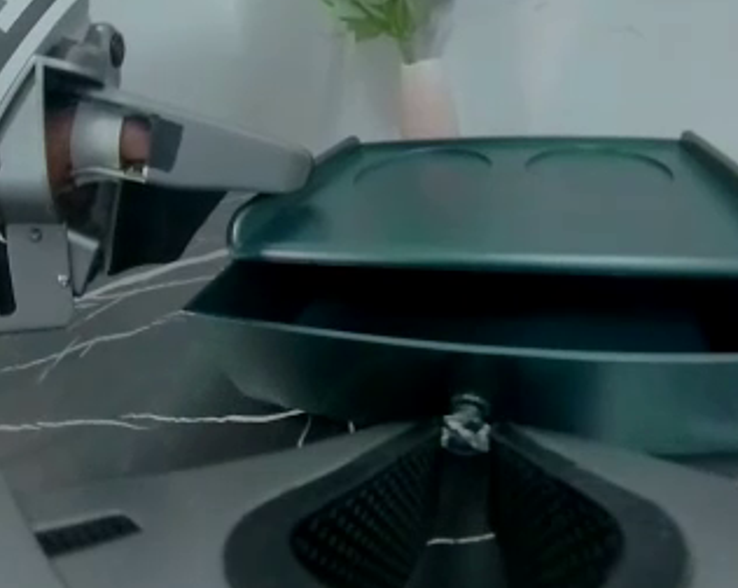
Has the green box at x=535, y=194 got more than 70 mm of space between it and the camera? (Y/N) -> Y
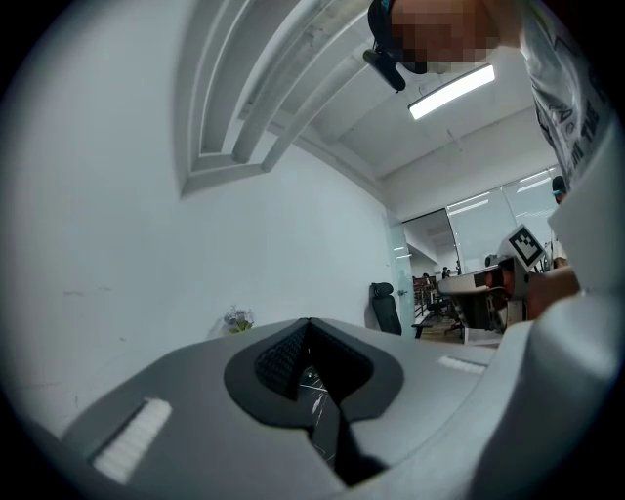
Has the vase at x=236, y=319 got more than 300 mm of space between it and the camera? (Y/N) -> Y
